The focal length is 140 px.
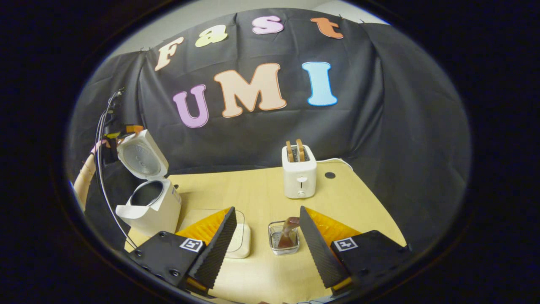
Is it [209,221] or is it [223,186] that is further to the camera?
[223,186]

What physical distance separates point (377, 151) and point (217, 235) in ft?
3.373

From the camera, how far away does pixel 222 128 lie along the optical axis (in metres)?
0.763

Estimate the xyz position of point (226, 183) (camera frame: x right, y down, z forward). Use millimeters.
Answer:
(-222, 156, 661)

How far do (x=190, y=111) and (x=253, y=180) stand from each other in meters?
0.613

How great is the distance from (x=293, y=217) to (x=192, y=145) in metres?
0.842

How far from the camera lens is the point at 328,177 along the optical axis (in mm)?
631

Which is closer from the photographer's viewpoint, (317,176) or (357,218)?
(357,218)

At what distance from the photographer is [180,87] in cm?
62.1

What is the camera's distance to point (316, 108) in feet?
2.194

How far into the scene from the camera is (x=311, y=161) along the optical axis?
47.5 cm

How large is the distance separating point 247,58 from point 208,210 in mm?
880

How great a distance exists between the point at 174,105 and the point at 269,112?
648 millimetres

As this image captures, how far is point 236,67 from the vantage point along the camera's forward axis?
57.8 cm

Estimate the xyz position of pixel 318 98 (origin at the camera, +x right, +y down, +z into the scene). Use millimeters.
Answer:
(260, -351, 639)

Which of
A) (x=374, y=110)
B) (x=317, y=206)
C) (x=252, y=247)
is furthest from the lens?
(x=374, y=110)

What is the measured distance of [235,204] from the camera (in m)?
0.516

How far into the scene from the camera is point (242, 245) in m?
0.306

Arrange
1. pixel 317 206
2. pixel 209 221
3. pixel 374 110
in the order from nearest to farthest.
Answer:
pixel 209 221 → pixel 317 206 → pixel 374 110

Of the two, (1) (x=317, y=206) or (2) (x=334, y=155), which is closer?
(1) (x=317, y=206)

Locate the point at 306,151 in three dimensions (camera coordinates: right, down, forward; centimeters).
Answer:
(15.2, -2.1, 55.2)

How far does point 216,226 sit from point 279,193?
1.600 ft

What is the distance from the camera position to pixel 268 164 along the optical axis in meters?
0.857
